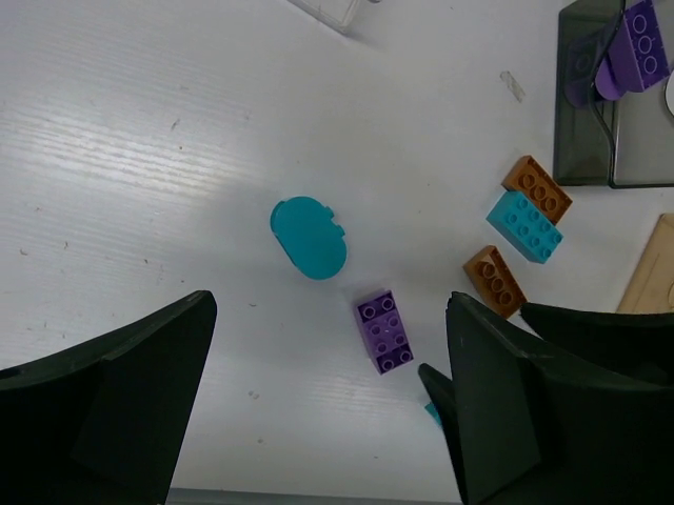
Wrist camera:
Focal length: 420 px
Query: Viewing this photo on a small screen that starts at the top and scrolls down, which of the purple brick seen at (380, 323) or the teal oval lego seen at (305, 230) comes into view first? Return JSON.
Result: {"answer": "the teal oval lego"}
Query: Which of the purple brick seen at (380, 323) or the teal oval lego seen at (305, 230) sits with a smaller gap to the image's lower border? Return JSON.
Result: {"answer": "the purple brick"}
